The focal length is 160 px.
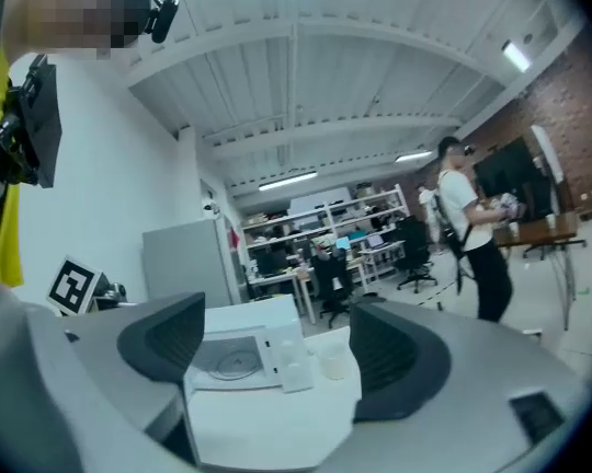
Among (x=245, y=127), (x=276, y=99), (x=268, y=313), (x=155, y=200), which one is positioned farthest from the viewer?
(x=245, y=127)

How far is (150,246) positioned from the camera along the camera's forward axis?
0.80 m

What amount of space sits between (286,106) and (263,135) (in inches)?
22.62

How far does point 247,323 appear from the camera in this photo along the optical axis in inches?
19.42

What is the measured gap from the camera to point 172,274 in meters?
0.81

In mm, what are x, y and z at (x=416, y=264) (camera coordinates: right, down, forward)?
(2028, 502, 2565)

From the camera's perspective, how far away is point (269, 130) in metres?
2.15

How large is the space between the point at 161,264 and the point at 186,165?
1.25 meters

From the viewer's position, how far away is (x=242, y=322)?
0.51m

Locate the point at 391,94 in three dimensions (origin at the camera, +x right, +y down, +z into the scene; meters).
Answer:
(1.498, -2.023, 1.811)

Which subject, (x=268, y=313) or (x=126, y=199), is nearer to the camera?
(x=268, y=313)

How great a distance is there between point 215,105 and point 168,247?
168.6 centimetres

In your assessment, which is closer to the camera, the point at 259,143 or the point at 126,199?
the point at 126,199

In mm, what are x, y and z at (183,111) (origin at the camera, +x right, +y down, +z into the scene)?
(-1242, -1407, 1305)

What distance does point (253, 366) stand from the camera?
1.810 ft

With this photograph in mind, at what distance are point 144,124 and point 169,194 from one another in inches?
28.32

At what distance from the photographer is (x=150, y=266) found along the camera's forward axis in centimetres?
78.5

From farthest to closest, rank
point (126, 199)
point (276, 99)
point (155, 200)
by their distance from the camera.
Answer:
point (276, 99)
point (155, 200)
point (126, 199)

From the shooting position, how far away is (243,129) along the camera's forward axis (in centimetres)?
197.8

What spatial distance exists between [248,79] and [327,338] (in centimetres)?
223.8

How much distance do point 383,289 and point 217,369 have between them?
3132mm

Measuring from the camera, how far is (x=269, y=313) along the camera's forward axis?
1.833 feet

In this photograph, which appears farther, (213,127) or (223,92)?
(213,127)
